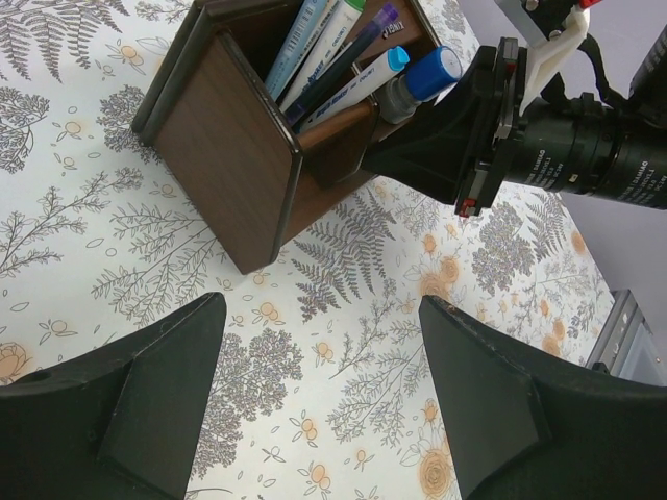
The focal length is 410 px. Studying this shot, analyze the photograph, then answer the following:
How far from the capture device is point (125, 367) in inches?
3.18

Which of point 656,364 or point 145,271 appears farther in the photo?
point 656,364

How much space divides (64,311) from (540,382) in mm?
267

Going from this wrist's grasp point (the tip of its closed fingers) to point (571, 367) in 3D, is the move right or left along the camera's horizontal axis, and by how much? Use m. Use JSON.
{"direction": "right", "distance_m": 0.052}

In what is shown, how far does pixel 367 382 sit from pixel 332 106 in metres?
0.23

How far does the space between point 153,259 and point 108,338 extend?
0.06m

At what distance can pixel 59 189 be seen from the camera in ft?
0.87

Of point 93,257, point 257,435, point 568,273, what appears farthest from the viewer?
point 568,273

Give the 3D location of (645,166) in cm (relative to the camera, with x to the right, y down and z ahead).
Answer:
(18.9, -5.2, 23.8)

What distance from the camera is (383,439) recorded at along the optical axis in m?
0.35

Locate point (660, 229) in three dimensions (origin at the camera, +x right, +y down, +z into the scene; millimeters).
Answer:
(516, -37, 622)

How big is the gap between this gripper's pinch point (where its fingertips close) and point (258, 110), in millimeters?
112

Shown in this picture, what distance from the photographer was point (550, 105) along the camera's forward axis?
0.817 ft

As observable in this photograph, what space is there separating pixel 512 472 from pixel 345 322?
28.5 cm

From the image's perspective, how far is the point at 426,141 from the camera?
275mm

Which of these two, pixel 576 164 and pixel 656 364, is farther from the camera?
pixel 656 364

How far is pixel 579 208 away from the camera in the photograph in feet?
2.21

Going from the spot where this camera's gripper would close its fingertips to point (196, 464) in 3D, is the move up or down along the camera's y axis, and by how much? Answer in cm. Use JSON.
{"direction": "down", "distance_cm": 12.1}

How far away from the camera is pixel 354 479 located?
0.33 meters

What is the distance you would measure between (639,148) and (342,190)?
199 mm

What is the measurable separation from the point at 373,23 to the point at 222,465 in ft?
0.97

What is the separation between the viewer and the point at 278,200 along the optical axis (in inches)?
9.33

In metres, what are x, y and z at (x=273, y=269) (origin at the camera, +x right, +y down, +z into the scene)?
(-0.042, 0.013, 0.336)

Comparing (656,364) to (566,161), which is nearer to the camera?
(566,161)

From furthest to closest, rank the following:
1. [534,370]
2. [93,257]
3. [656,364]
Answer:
1. [656,364]
2. [93,257]
3. [534,370]

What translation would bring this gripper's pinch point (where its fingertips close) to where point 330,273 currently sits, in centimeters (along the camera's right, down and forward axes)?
(0.6, 0.0, 21.8)

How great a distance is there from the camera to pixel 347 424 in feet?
1.11
